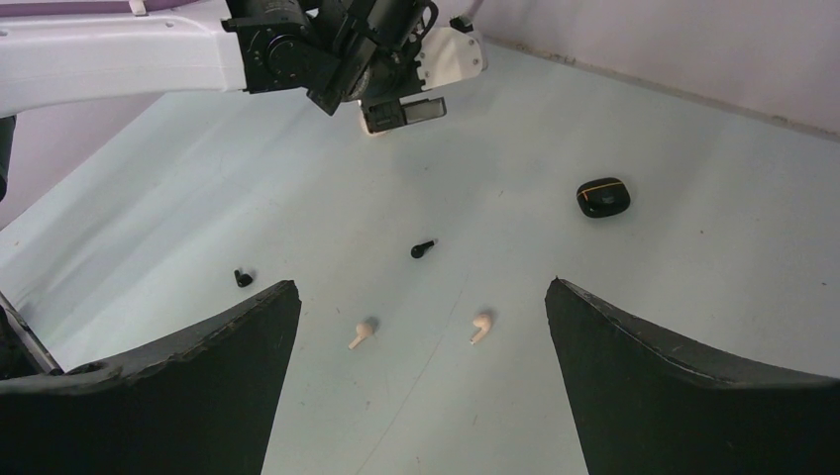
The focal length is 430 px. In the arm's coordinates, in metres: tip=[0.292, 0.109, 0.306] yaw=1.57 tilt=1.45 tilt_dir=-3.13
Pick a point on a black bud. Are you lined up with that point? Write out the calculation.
Black bud: at (421, 247)
Spot straight below the gripper: (474, 425)
Offset right in the picture: about -0.048 m
Offset up in the picture: about 0.189 m
Picture right, in the arm's axes = (cos(yaw), sin(yaw)) = (cos(1.57), sin(1.57)) = (0.001, 1.000)
Picture up, in the arm's axes = (-sin(yaw), cos(yaw)) = (-1.000, 0.001)
Move = offset right * picture right + offset up * picture up = -0.048 * (0.001, 1.000) + 0.189 * (-1.000, 0.001) = (-0.189, -0.048) m
Target = tip + move = (0.292, 0.109) + (-0.189, -0.048) = (0.103, 0.061) m
Length of the move = sqrt((-0.189)^2 + (-0.048)^2) = 0.195 m
Lined up (within 0.02 m)? 0.195 >= 0.02, so no
